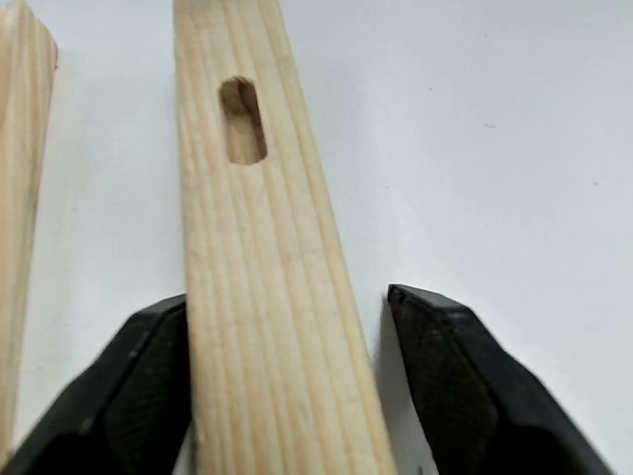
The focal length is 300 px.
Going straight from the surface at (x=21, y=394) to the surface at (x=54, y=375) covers 1.0 centimeters.
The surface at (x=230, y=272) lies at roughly 7.2 centimeters from the camera.
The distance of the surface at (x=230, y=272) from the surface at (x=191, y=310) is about 1.2 centimeters.
